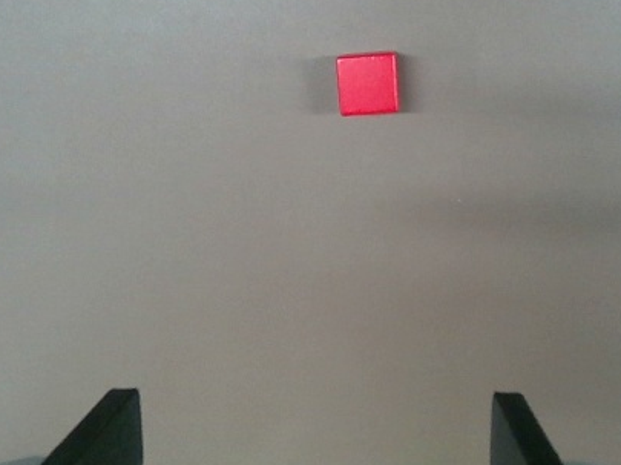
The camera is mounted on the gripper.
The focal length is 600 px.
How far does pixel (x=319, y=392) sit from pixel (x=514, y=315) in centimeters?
22.4
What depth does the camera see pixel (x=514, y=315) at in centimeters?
59.9
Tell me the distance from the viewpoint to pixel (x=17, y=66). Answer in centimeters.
57.3
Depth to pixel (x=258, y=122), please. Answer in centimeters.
56.3
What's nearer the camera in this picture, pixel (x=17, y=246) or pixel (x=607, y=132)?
pixel (x=607, y=132)
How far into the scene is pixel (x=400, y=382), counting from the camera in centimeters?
64.0
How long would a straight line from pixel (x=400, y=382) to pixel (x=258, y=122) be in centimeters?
31.3
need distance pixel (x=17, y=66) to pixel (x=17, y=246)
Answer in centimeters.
18.4
